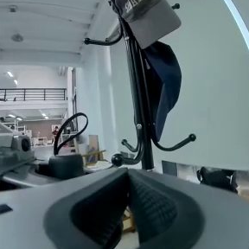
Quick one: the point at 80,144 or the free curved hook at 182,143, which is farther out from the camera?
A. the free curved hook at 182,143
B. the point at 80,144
B.
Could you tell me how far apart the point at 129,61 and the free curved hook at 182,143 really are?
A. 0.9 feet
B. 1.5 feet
A.
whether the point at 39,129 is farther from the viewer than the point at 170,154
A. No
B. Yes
B.
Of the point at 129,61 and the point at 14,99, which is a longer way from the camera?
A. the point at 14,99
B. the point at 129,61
A.
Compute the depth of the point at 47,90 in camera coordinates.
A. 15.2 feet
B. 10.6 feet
B.
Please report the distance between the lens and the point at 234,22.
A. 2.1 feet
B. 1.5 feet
B.
